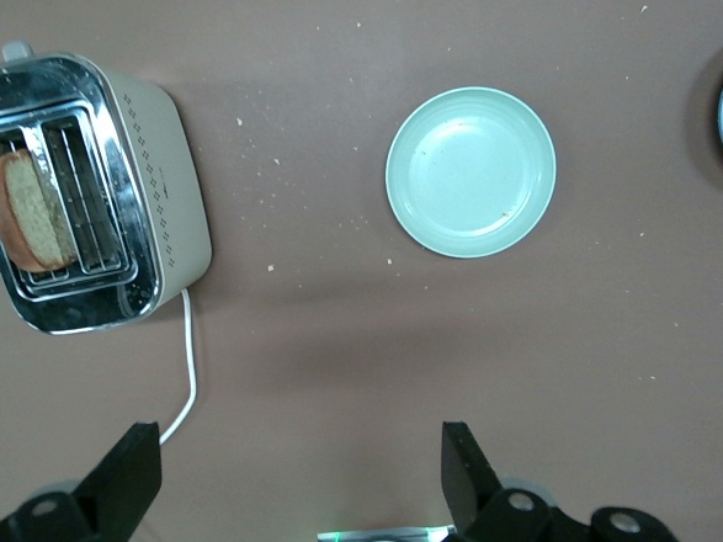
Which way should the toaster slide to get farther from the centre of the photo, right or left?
left

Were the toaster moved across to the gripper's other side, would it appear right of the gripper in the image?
yes

